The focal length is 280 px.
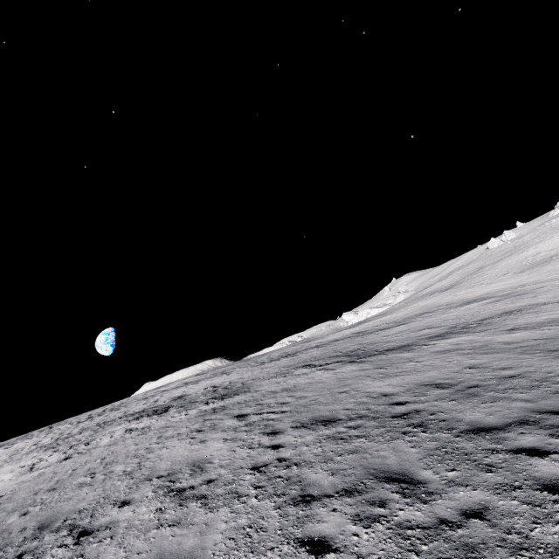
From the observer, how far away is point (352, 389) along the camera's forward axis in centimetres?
1194

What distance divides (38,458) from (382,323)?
37836 millimetres

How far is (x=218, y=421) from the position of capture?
1284 centimetres

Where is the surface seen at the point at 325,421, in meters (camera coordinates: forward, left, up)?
(9.09, -1.49, -4.62)

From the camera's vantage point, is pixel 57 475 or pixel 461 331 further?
pixel 461 331

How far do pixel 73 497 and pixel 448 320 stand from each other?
27725mm

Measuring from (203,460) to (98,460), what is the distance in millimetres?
7450

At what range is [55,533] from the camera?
6.84 metres

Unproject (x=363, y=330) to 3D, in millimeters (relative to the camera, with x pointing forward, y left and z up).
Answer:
(38375, -11572, -7015)

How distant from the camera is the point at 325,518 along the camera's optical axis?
469 cm

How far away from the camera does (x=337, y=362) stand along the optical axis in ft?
65.9

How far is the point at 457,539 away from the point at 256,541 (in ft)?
9.89

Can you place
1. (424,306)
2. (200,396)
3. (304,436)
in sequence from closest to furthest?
1. (304,436)
2. (200,396)
3. (424,306)

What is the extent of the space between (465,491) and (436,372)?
7.67 m

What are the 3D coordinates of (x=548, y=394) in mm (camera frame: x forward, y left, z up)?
(7047, -6772, -2896)

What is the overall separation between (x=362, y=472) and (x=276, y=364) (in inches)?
967

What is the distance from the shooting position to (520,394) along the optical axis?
7.44 m

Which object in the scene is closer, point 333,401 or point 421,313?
point 333,401

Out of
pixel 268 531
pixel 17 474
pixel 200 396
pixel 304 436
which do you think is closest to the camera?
pixel 268 531

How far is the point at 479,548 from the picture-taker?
3447mm

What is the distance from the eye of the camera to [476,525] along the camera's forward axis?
379 centimetres

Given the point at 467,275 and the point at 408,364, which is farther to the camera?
the point at 467,275

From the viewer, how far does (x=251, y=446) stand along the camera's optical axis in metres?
8.68
